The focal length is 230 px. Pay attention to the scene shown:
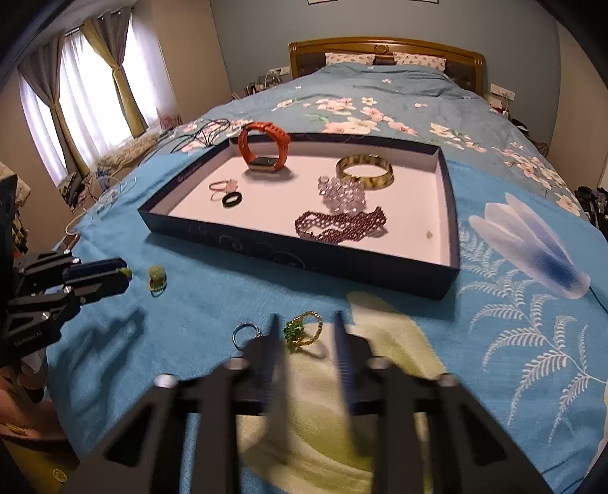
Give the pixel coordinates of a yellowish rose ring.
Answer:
[157,274]

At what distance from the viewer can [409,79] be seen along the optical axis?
1125 mm

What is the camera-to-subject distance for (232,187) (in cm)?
24.5

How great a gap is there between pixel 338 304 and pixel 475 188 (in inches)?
8.06

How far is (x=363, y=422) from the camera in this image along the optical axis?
94mm

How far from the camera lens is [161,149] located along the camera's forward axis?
2.594 ft

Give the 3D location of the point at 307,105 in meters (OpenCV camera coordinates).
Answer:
(0.008, -0.481, 0.593)

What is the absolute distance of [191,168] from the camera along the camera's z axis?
0.27m

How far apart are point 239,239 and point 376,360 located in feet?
0.41

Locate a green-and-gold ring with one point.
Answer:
(302, 330)

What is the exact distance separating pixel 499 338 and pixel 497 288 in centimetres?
4.0

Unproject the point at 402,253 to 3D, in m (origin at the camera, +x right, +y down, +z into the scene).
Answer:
(0.071, -0.007, 0.159)

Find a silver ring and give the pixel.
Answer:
[245, 334]

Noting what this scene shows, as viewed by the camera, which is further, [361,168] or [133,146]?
[133,146]

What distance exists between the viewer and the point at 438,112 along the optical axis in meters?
0.70

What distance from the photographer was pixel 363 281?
14.5 centimetres

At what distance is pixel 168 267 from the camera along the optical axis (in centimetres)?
18.5

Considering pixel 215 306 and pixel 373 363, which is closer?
pixel 373 363

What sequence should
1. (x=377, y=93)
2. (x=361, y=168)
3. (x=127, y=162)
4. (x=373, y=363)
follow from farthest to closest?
(x=127, y=162) > (x=377, y=93) > (x=361, y=168) > (x=373, y=363)

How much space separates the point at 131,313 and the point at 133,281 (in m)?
0.04
